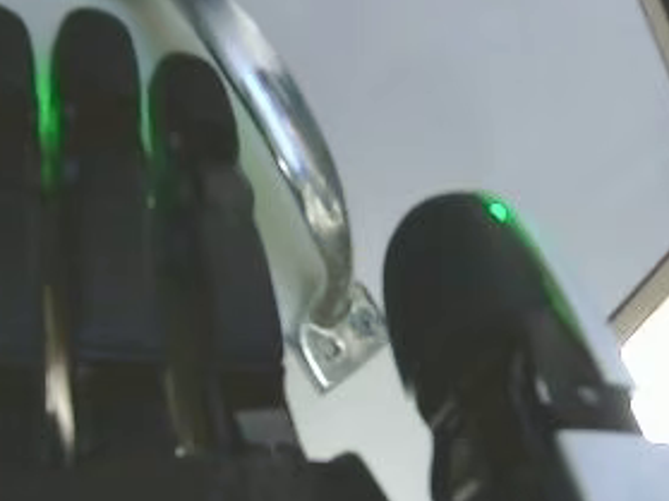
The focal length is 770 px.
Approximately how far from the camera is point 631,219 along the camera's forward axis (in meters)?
0.299

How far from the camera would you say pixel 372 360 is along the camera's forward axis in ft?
0.716

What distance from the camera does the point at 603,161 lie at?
0.293 metres

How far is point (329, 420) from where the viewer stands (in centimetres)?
20.8

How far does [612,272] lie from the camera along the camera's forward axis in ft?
0.945

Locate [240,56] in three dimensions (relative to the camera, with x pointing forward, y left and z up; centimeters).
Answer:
(18.0, 2.1, 4.3)

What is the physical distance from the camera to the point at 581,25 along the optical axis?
298 millimetres

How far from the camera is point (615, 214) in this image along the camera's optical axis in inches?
11.54

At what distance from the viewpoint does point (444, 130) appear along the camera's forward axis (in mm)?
250

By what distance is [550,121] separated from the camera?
0.917 feet

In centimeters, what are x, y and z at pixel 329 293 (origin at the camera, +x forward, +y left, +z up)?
(20.0, 0.1, -1.1)
